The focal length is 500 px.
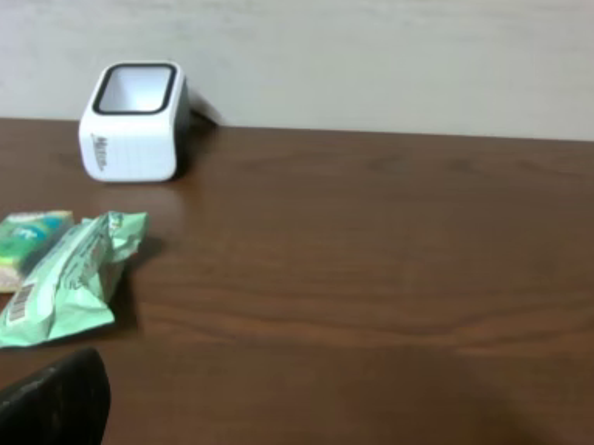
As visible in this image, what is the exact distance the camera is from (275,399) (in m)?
0.289

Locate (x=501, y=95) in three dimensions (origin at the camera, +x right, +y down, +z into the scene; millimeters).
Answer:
(239, -148, 558)

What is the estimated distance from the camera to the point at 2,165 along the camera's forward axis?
21.89 inches

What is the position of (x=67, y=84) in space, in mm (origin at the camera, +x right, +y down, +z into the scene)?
(-274, -167, 635)

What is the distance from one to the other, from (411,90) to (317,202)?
0.205 m

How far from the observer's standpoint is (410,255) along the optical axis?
0.396m

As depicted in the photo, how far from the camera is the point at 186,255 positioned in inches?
16.17

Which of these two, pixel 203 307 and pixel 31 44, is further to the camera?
pixel 31 44

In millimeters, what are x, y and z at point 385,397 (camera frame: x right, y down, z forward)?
(51, 99, 285)

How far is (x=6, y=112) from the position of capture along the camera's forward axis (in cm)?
66.7

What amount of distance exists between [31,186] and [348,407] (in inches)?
15.40

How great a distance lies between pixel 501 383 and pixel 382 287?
0.355ft

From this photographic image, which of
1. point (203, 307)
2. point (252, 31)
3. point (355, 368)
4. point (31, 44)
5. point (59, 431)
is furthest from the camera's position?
point (31, 44)

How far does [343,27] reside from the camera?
0.546m

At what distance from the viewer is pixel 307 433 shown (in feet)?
0.885

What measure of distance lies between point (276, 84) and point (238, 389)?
1.291 ft

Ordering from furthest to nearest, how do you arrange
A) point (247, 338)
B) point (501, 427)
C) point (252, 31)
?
point (252, 31)
point (247, 338)
point (501, 427)

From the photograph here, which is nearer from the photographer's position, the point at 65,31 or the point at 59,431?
the point at 59,431

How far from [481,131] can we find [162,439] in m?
0.482

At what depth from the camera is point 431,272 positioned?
37.5 cm

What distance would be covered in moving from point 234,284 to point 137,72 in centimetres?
28.3

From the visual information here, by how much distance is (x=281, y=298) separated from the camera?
0.361 meters

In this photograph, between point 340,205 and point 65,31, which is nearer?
point 340,205
